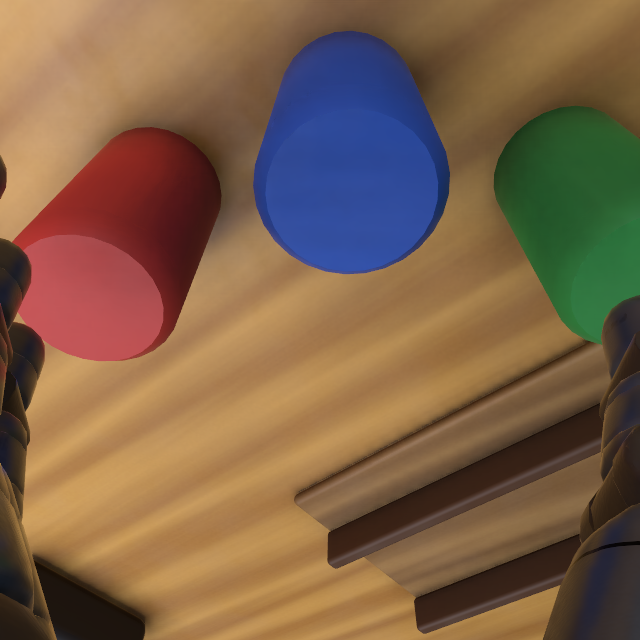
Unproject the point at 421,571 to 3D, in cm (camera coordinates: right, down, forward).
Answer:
(7.1, 17.6, 41.0)

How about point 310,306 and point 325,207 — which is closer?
point 325,207

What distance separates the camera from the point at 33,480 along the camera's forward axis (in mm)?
376

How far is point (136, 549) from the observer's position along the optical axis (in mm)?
416

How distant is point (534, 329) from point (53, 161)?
24.0 centimetres

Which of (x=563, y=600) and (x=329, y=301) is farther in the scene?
(x=329, y=301)

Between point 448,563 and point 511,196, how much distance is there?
278mm

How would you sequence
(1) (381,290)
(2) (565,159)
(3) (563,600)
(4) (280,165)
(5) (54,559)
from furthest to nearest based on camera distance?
(5) (54,559), (1) (381,290), (2) (565,159), (4) (280,165), (3) (563,600)

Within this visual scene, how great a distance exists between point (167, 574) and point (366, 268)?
0.351m

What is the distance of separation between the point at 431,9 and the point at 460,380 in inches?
7.20

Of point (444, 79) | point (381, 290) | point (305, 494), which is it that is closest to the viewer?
point (444, 79)

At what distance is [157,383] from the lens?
0.325 m

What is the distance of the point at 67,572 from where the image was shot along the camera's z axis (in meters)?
0.435

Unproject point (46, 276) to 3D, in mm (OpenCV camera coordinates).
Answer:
(-84, -13, 181)

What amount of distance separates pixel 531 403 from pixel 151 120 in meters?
0.236

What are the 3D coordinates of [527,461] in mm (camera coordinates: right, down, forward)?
(113, 77, 318)

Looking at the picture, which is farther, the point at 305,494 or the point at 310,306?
the point at 305,494

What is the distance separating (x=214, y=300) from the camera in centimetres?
29.3

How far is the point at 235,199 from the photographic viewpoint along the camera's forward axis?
10.29 inches

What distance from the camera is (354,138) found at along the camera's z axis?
154mm

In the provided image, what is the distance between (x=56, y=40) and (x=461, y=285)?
201mm

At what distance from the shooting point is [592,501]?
0.100 meters

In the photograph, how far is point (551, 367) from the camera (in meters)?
0.305
